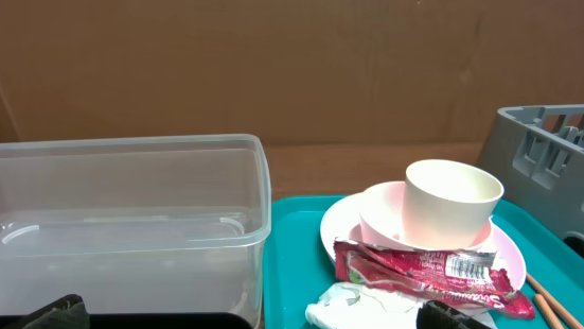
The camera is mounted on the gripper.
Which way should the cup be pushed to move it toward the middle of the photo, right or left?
left
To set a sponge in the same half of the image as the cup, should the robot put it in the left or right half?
right
